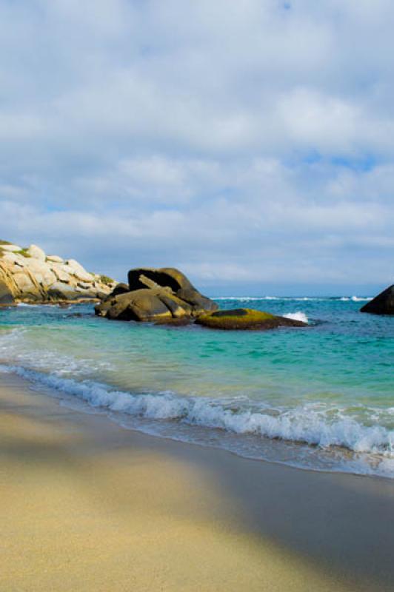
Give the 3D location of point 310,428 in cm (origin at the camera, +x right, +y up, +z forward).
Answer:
(141, -164, 505)

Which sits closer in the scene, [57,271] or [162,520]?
[162,520]

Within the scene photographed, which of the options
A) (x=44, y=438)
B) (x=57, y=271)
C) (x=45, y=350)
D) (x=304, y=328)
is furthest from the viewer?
(x=57, y=271)

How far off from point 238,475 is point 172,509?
3.13 ft

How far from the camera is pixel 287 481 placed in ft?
12.0

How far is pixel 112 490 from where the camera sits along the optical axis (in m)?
3.36

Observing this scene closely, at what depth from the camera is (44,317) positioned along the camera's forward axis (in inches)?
1110

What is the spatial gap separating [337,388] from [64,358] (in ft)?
24.0

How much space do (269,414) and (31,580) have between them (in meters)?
4.15

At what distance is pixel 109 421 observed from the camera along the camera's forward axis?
5684mm

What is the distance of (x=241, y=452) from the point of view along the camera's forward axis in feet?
14.8

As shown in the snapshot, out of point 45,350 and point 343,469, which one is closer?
point 343,469

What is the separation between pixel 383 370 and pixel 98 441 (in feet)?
22.3

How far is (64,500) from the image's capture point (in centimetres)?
310

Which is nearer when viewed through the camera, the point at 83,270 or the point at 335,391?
the point at 335,391

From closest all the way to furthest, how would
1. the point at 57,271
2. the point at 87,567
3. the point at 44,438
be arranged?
the point at 87,567, the point at 44,438, the point at 57,271

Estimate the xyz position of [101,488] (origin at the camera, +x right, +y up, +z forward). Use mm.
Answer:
(-794, -1604, 3396)

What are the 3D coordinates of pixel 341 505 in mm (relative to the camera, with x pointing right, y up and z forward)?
(1119, -1631, 3160)

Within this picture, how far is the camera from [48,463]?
3906mm

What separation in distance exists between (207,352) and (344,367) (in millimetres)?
4007

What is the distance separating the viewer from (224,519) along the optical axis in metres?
2.92

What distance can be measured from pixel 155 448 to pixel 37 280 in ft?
179

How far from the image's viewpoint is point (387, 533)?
8.96 feet
